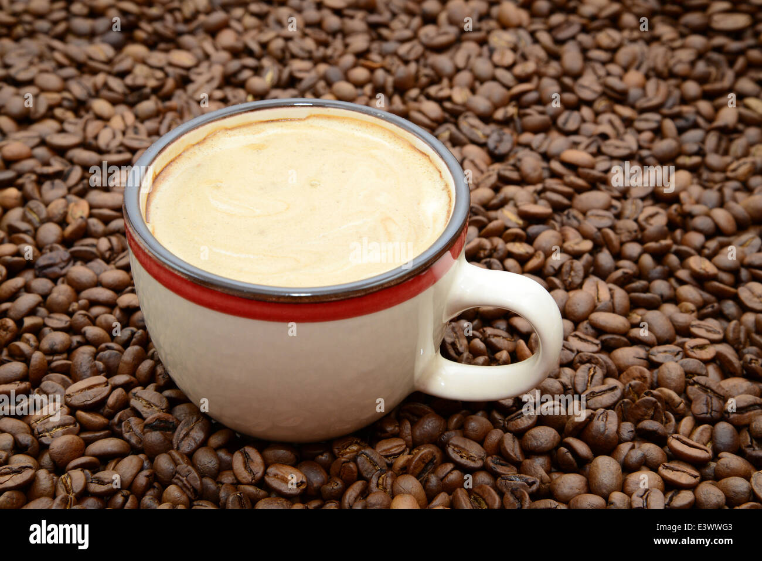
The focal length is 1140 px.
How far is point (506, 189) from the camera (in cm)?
41.1
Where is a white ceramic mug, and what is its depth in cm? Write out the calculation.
Position in the image: (325, 325)
Endpoints: (136, 288), (560, 346)
Apparent span = √((560 - 136)² + (346 - 288)²) = 428 px
Real span ≈ 10.7 cm
Distance from the camera = focal length × real span / apparent span = 1140 × 10.7 / 428 = 28.5 cm
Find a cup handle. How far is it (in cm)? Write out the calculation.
Position in the image: (502, 374)
Endpoints: (459, 398), (530, 279)
Apparent span = √((530 - 459)² + (398 - 279)²) = 139 px
Real span ≈ 3.6 cm
Distance from the camera = focal length × real span / apparent span = 1140 × 3.6 / 139 = 29.5 cm
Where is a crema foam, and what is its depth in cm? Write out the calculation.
Position in the image: (300, 199)
Endpoints: (145, 208), (451, 194)
Apparent span = √((451 - 145)² + (208 - 194)²) = 306 px
Real span ≈ 8.3 cm
Distance from the camera = focal length × real span / apparent span = 1140 × 8.3 / 306 = 30.9 cm
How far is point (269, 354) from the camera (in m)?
0.275
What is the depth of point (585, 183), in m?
0.411
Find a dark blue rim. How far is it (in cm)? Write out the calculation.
Position in the image: (295, 292)
Endpoints: (124, 210), (465, 213)
Apparent span = √((465 - 124)² + (213 - 210)²) = 341 px
Real span ≈ 8.4 cm
Distance from the camera = focal length × real span / apparent span = 1140 × 8.4 / 341 = 28.1 cm
